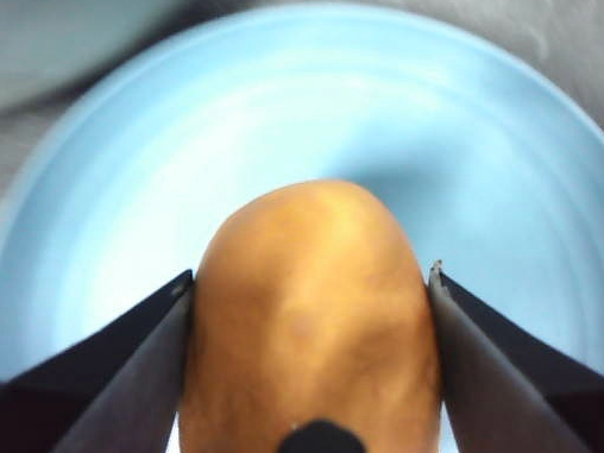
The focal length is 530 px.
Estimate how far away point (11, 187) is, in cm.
19.5
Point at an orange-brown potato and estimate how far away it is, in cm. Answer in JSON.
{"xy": [312, 325], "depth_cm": 9.2}
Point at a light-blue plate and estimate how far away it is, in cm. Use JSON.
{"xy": [505, 186], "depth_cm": 17.6}
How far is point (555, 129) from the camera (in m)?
0.17
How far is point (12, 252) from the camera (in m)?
0.17
